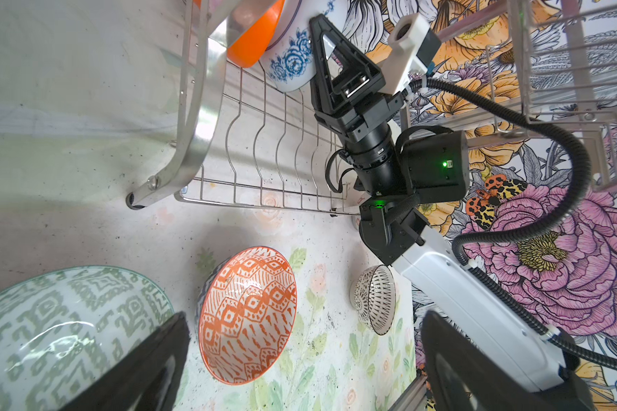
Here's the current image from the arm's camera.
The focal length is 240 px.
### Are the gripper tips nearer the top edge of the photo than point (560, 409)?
Yes.

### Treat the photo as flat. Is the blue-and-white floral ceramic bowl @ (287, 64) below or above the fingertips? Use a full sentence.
In the photo, the blue-and-white floral ceramic bowl @ (287, 64) is above the fingertips.

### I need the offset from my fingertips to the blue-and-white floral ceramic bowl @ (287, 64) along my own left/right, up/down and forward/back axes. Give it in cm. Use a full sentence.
Seen from the gripper's frame, the fingertips reach the blue-and-white floral ceramic bowl @ (287, 64) by moving 1.5 centimeters to the left, 8.7 centimeters up and 21.1 centimeters forward.

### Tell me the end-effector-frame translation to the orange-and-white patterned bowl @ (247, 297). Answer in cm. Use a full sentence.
Go 6.7 centimeters to the left, 14.6 centimeters down and 14.1 centimeters forward.

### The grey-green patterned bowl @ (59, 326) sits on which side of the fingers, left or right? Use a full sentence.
In this image, the grey-green patterned bowl @ (59, 326) sits on the gripper's left.

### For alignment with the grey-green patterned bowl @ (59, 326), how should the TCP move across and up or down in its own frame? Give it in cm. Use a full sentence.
Move the gripper 17.4 centimeters to the left and 6.9 centimeters down.

